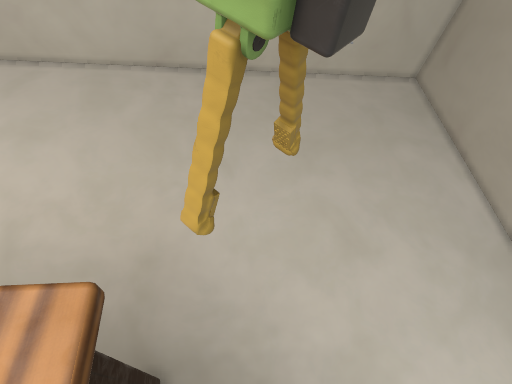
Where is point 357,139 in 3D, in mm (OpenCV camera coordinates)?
(505, -261, 1540)

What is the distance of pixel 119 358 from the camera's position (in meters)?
0.911

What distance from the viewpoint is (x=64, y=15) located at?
1.444 meters

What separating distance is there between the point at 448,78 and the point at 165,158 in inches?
59.16

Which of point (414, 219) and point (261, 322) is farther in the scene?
point (414, 219)

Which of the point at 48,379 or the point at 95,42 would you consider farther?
the point at 95,42

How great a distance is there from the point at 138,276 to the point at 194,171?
0.976 m

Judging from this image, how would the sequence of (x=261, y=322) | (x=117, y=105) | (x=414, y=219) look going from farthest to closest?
1. (x=117, y=105)
2. (x=414, y=219)
3. (x=261, y=322)

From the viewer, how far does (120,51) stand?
5.280 feet

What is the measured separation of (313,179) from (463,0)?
118.6 cm

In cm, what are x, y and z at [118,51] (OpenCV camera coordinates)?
(-71.4, -73.0, 160.8)

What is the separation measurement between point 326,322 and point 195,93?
4.057 ft

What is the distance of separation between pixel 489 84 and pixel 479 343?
1089 millimetres

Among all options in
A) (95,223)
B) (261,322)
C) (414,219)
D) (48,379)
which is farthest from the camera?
(414,219)

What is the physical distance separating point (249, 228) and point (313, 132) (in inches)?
24.92

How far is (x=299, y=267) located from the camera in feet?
3.704

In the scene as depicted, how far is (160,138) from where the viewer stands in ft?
4.624

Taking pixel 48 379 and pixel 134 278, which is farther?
pixel 134 278

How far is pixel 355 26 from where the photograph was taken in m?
0.128

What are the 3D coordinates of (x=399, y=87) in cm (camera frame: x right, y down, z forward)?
(84.6, -61.6, 182.6)

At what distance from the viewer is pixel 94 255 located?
107.6 cm

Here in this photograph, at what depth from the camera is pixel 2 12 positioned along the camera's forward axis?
1.412 m

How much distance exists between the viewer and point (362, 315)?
3.462 feet
